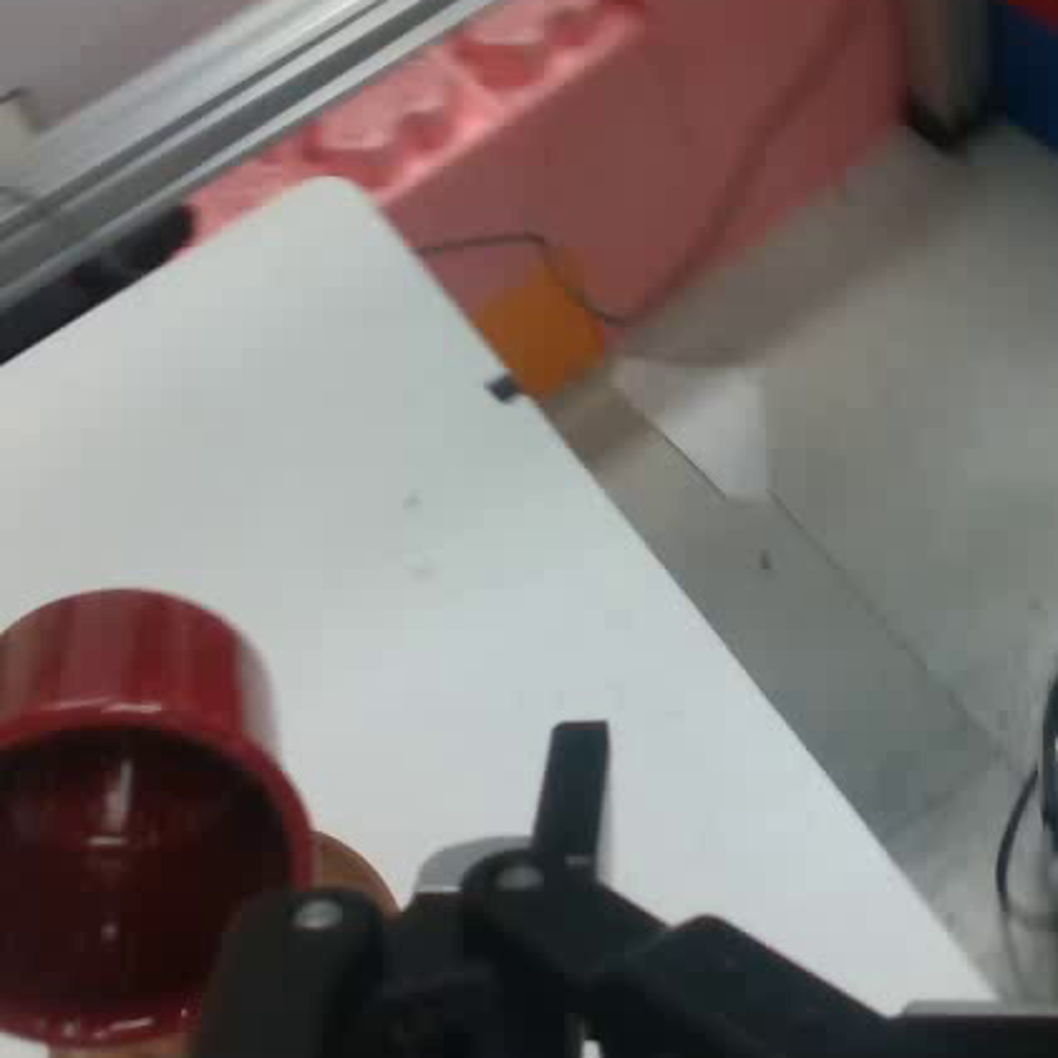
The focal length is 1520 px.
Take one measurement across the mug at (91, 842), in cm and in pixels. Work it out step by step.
Physical span ≈ 11.6 cm
Edge pixels: (25, 618), (150, 1038)
Apparent span = √((150 - 25)² + (1038 - 618)²) = 438 px
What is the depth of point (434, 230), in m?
1.26
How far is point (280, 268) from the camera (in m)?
0.82
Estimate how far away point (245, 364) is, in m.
0.79
